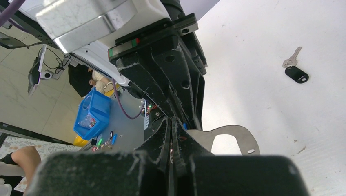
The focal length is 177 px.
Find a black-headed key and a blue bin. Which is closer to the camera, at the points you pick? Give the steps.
Black-headed key: at (296, 74), depth: about 33.6 cm
Blue bin: at (93, 112), depth: about 84.6 cm
Compare the depths: 33.6 < 84.6
Closer to the camera: black-headed key
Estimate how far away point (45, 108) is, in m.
2.475
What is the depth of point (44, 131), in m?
2.340
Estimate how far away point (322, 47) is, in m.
0.328
